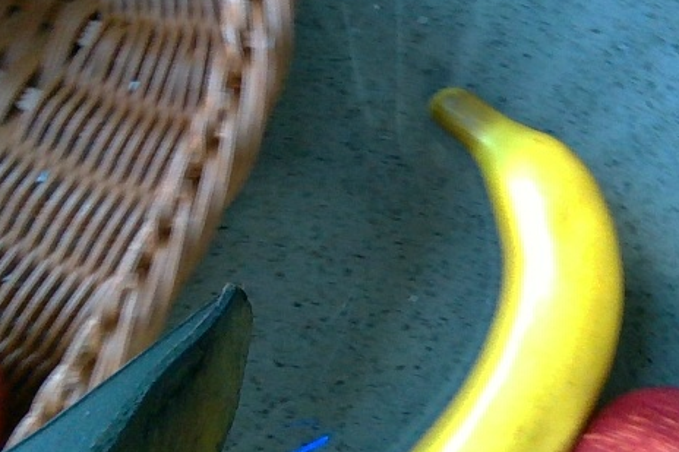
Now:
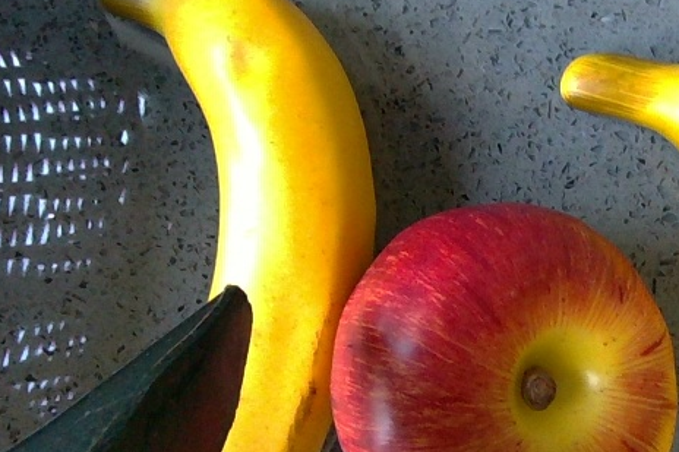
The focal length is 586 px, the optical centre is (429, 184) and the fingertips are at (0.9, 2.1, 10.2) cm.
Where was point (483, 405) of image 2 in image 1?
out of view
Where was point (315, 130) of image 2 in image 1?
[606, 292]
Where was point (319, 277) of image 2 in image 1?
[576, 402]
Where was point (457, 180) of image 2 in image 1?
[646, 345]
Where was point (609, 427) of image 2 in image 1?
out of view
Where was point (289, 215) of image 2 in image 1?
[572, 349]
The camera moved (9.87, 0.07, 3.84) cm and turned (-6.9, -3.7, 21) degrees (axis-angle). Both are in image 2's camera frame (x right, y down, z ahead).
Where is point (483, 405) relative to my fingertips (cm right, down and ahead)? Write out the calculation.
In image 1: out of view, so can't triangulate
Depth ~ 10.1 cm
Right of the camera = (x - centre x) * depth / focal length = (483 - 429) * 10.1 / 586 = 0.9 cm
Down from the camera = (y - centre y) * depth / focal length = (405 - 184) * 10.1 / 586 = 3.8 cm
From the fingertips = (right, down, depth) - fingertips = (0.9, 3.8, 10.1) - (0.9, 2.1, 10.2) = (0.0, 1.7, -0.1) cm
If I closed now, would that point be between the fingertips? maybe
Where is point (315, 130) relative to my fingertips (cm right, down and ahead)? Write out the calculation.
In image 1: (606, 292)
Lens distortion: small
Corrected for the turn = (606, 292) rotated by (6.9, 3.7, -21) degrees = (661, 145)
Disparity in x = 661 - 315 = 346 px
Pixels from centre = 661 - 429 = 232 px
Depth = (focal length * move right - pixels from centre * move ahead) / disparity = (586 * 9.87 - 232 * 3.84) / 346 = (5783.82 - 890.88) / 346 = 4892.94 / 346 = 14.1 cm
Right of the camera = (x - centre x) * depth / focal length = (315 - 429) * 14.1 / 586 = -2.7 cm
Down from the camera = (y - centre y) * depth / focal length = (130 - 184) * 14.1 / 586 = -1.3 cm
From the fingertips = (right, down, depth) - fingertips = (-2.7, -1.3, 14.1) - (0.9, 2.1, 10.2) = (-3.6, -3.4, 3.9) cm
If I closed now, would that point be between the fingertips? no
